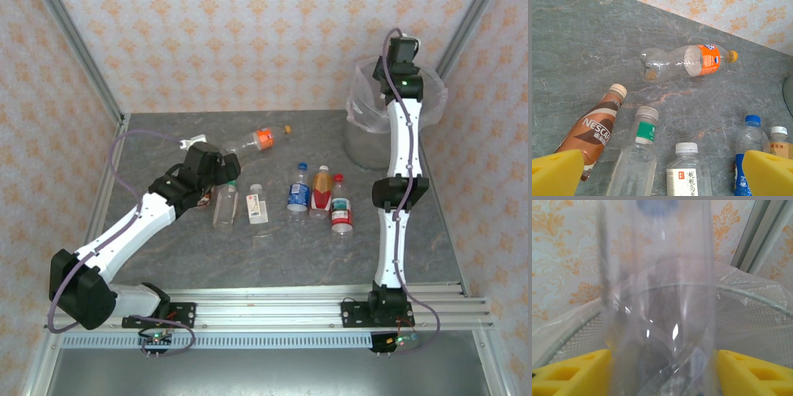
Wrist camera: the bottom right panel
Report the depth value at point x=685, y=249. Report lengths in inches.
9.0
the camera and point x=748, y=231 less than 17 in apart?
yes
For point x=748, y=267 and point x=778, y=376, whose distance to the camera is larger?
point x=748, y=267
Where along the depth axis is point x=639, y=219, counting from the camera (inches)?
7.1
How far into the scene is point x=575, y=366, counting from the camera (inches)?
2.8
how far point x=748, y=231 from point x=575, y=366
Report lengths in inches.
11.3
